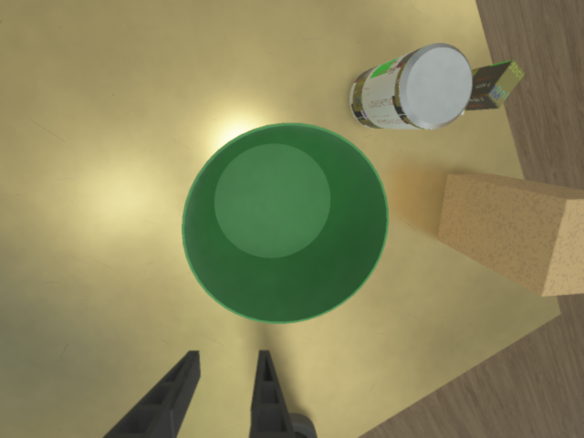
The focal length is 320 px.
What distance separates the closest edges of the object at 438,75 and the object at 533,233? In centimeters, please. 10.6
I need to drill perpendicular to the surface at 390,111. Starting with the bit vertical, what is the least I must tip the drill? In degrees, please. 90
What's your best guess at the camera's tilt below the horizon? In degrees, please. 71
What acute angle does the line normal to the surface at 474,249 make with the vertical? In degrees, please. 90
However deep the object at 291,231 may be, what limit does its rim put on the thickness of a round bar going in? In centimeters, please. 17.8
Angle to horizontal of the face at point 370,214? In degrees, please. 87
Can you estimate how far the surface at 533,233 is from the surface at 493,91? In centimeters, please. 15.0
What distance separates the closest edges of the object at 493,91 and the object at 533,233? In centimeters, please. 7.7
